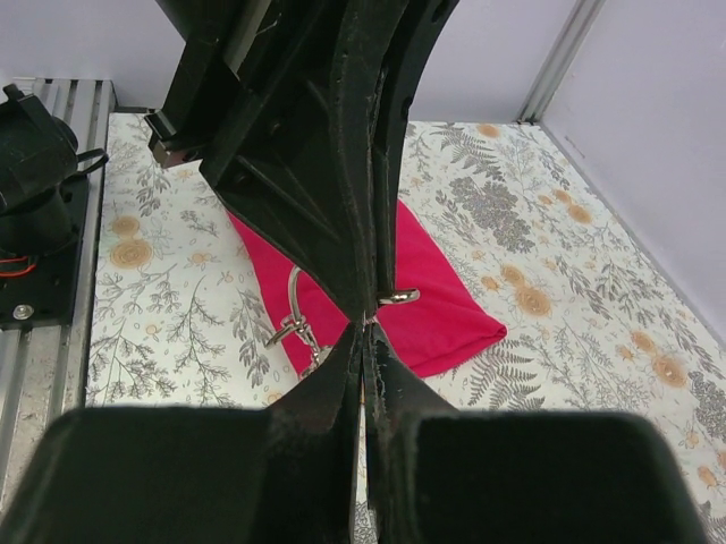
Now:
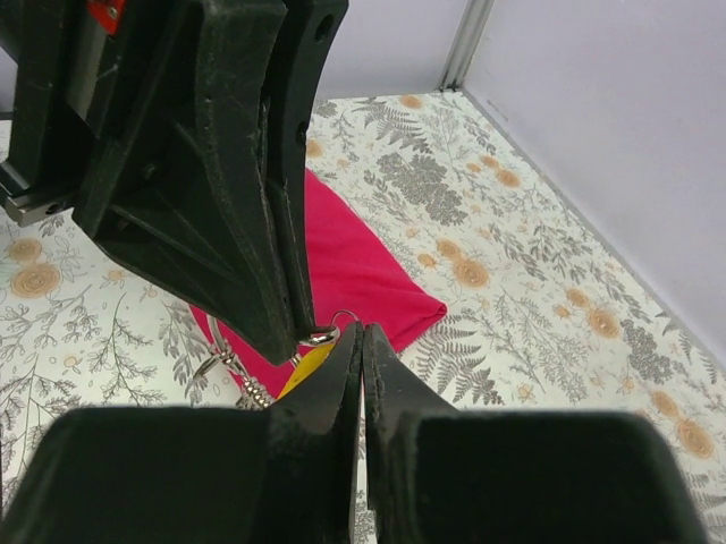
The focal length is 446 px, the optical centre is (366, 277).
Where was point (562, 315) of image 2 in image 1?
[624, 356]
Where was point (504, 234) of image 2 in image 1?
[570, 267]
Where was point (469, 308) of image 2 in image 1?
[527, 335]
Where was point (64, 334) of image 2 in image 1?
[148, 304]
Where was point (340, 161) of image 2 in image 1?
[414, 179]
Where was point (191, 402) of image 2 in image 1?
[252, 384]
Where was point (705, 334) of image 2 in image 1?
out of view
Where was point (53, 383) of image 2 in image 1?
[135, 346]
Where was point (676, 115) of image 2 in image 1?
out of view
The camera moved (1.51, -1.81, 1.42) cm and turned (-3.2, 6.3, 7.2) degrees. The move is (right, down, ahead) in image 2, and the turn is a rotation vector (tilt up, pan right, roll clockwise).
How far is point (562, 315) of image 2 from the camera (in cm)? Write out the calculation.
Match in image 1: (624, 356)
Lens distortion: small
Corrected for the turn = (624, 356) rotated by (3.2, -6.3, -7.2) degrees = (567, 299)
Disparity in y = 299 - 315 = -16 px
Pixels from centre = 299 - 277 = 22 px
Depth = (focal length * move down - pixels from centre * move ahead) / disparity = (446 * (-1.81) - 22 * 1.42) / (-16) = (-807.26 - 31.24) / (-16) = -838.5 / (-16) = 52.4 cm
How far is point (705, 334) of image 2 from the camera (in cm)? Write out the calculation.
Match in image 1: out of view, so can't triangulate
Depth ~ 55.7 cm
